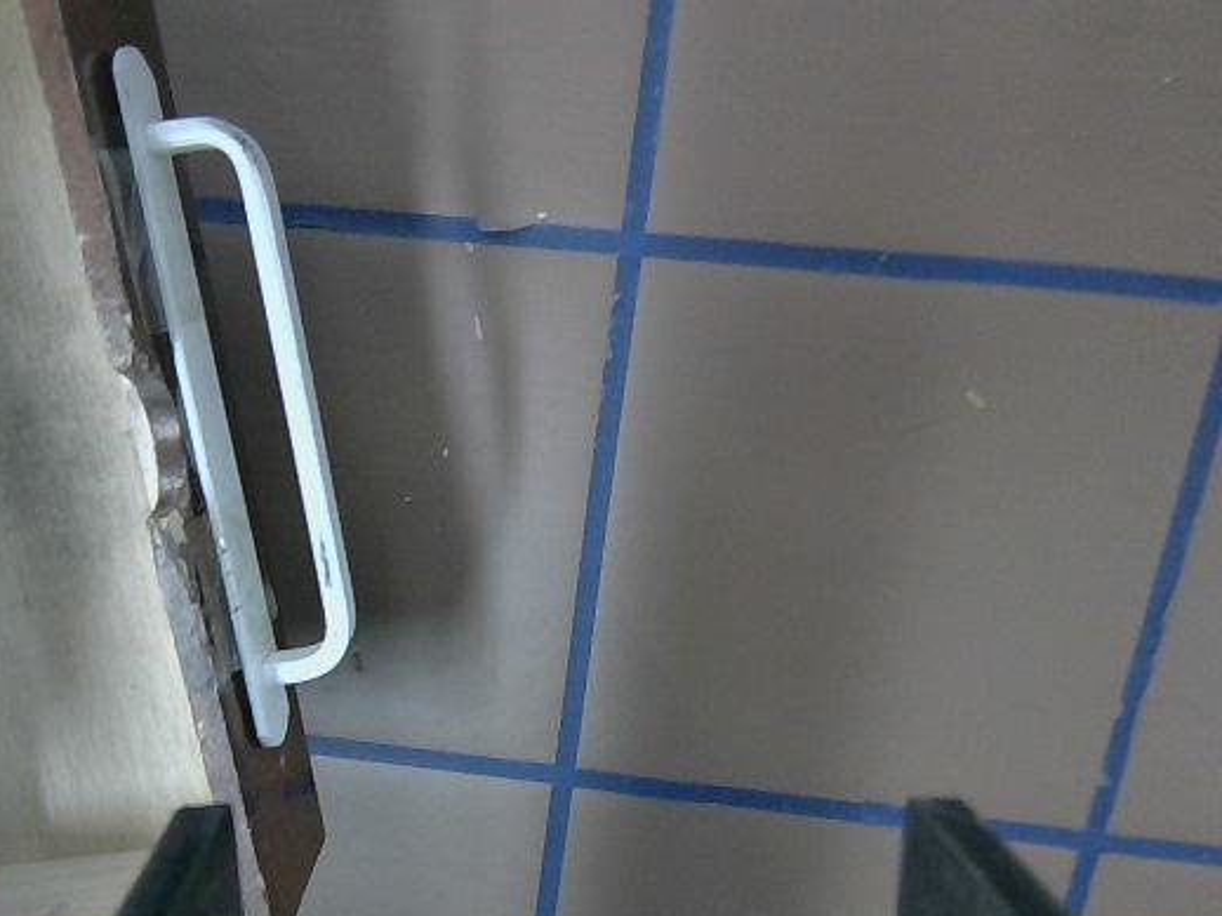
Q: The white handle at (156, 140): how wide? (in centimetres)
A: I'd estimate 3.6 cm.
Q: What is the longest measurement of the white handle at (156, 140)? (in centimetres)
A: around 16.4 cm
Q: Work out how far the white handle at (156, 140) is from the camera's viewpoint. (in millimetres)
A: Roughly 301 mm.
